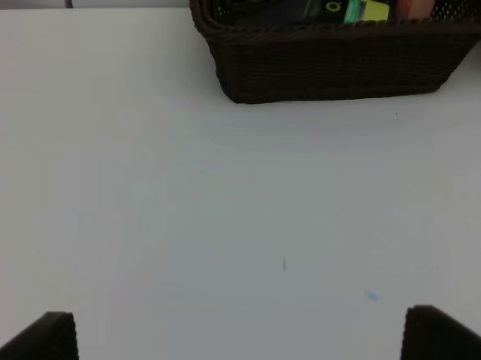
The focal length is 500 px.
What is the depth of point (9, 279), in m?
0.411
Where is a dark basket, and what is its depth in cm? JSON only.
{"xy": [328, 66], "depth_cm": 49.2}
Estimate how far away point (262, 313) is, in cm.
39.9
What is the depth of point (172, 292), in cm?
40.8
